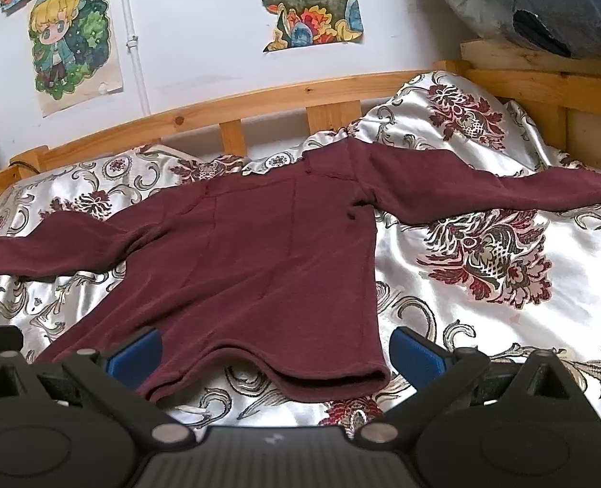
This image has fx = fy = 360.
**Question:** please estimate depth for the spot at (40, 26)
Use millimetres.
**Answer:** 607 millimeters

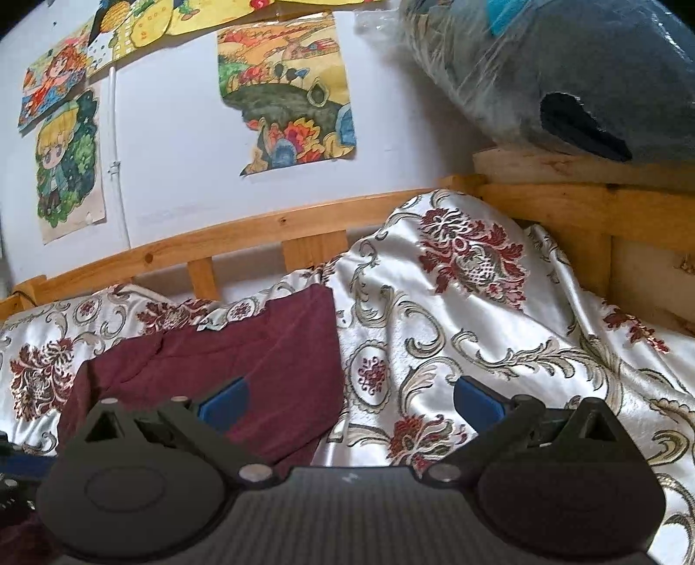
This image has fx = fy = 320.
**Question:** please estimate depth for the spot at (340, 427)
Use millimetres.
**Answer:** 266 millimeters

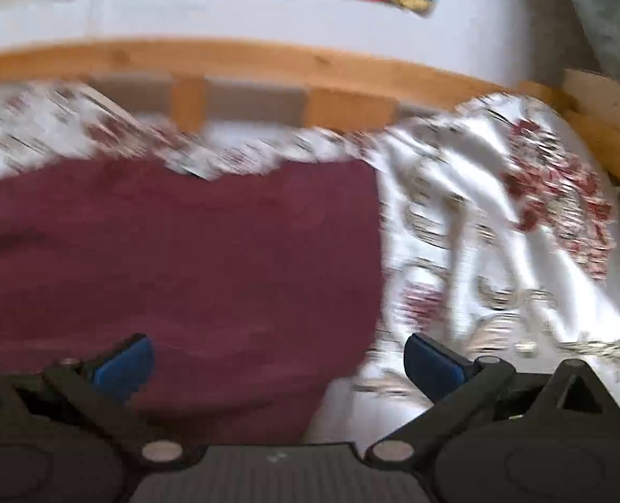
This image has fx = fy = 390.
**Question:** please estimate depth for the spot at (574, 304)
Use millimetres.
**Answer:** 253 millimeters

